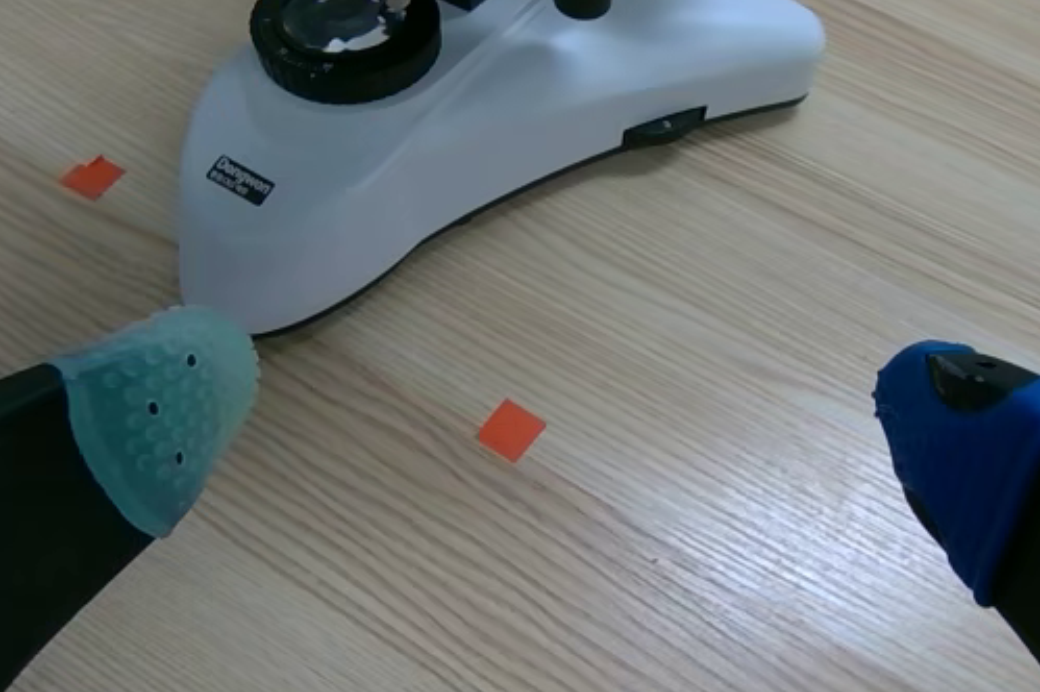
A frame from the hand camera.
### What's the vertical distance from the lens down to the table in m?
0.281 m

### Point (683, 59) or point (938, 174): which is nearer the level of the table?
point (938, 174)

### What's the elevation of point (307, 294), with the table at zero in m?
0.027 m

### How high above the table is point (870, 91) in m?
0.000 m

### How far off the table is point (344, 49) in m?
0.086 m

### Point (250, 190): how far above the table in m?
0.057 m

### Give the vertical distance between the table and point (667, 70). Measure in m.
0.047 m

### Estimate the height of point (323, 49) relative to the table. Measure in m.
0.086 m

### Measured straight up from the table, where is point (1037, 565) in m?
0.198 m

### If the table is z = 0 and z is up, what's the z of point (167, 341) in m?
0.193 m

